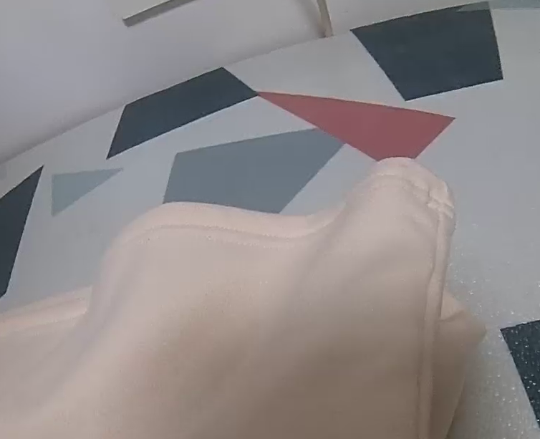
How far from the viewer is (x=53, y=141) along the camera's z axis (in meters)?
0.401

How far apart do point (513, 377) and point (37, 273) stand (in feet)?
0.798

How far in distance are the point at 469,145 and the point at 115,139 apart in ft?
0.762

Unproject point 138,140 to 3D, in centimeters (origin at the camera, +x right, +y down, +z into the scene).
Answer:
(-8.5, -5.4, 34.7)

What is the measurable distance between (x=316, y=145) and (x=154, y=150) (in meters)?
0.108

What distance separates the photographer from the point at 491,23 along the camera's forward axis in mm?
332

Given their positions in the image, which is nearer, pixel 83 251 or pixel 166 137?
pixel 83 251

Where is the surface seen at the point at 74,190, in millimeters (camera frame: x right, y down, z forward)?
(-125, -23, 331)

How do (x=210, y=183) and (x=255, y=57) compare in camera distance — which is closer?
(x=210, y=183)

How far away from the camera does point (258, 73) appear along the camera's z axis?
363 millimetres

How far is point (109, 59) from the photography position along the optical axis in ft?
1.271

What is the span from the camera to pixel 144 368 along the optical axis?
14.4 centimetres

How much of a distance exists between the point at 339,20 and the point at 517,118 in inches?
6.87

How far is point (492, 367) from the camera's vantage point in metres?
0.163

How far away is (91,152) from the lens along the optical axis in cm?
36.2

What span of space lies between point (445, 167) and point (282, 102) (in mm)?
119

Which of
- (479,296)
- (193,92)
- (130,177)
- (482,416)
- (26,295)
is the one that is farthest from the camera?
(193,92)

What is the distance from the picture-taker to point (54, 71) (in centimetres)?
38.6

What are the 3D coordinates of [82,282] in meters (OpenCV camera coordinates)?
(-0.095, 0.030, 0.259)

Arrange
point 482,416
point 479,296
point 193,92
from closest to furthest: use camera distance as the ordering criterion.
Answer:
point 482,416, point 479,296, point 193,92

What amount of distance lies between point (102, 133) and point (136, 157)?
6.2 cm

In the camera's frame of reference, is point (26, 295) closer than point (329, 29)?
Yes

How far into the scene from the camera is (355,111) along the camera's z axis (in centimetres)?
29.4
